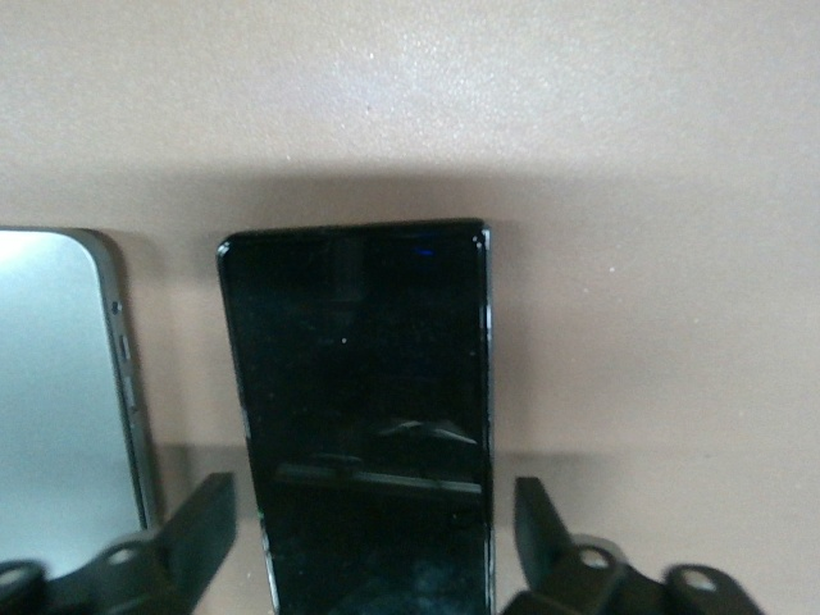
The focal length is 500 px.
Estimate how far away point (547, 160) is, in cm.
12.7
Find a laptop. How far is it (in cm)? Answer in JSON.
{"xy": [59, 385], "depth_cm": 14.1}
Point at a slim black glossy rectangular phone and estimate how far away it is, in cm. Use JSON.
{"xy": [359, 424], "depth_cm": 13.5}
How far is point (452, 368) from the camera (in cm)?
13.0
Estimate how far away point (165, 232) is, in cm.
13.5
